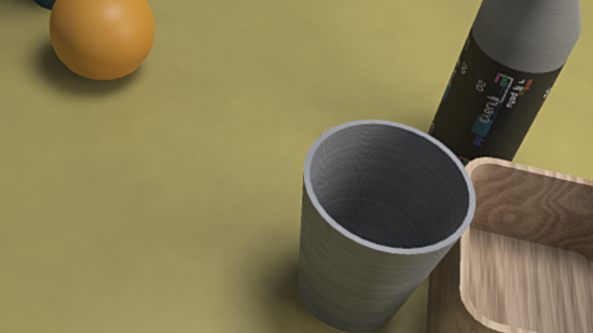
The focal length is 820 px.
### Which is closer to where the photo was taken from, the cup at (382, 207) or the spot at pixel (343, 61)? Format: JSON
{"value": "cup at (382, 207)"}

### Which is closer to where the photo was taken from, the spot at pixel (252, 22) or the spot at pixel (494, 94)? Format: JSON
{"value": "spot at pixel (494, 94)"}

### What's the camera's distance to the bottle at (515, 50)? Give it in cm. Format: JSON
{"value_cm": 47.4}

